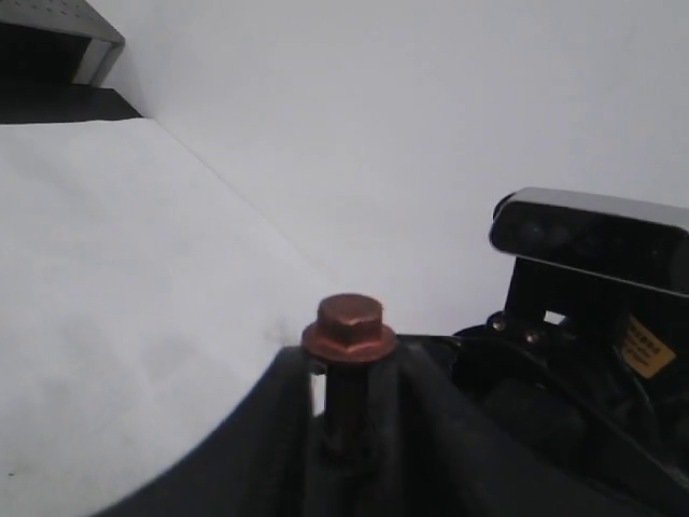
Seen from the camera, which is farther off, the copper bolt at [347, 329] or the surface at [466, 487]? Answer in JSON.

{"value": "copper bolt at [347, 329]"}

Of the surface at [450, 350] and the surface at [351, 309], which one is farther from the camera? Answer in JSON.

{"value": "surface at [450, 350]"}

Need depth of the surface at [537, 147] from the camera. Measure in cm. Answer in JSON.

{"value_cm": 52.6}

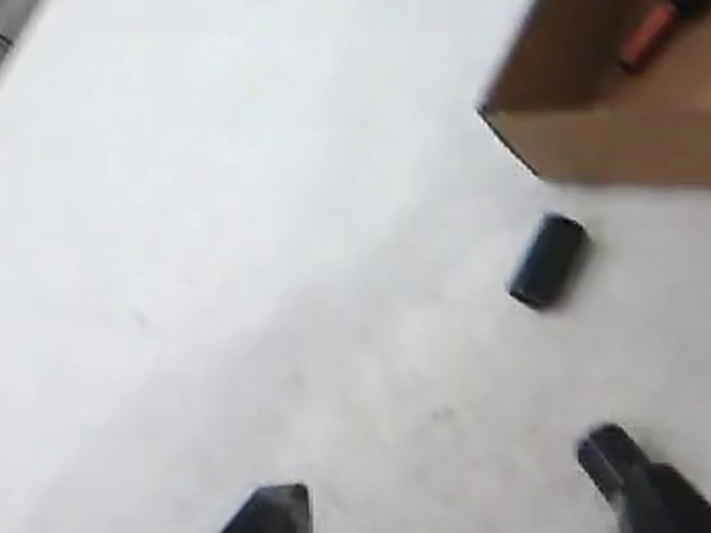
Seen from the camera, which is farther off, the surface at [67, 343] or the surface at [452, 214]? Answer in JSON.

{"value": "surface at [67, 343]"}

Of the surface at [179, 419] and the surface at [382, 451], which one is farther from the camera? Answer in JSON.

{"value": "surface at [179, 419]"}

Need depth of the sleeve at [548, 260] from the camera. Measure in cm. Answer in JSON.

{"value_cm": 35.5}

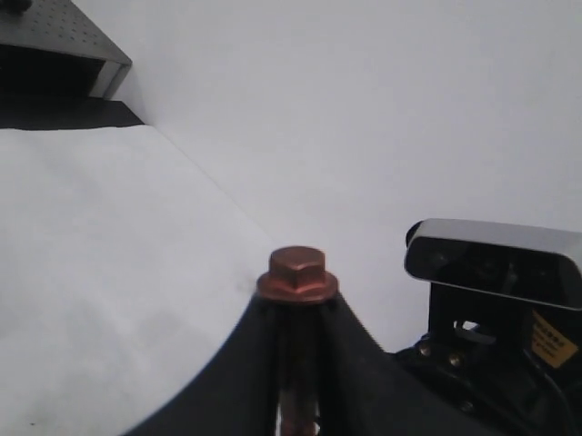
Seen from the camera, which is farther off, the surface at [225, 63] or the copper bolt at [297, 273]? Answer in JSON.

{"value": "surface at [225, 63]"}

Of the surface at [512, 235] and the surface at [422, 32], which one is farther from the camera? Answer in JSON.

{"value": "surface at [422, 32]"}

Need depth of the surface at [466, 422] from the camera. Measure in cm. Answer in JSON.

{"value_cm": 6.3}

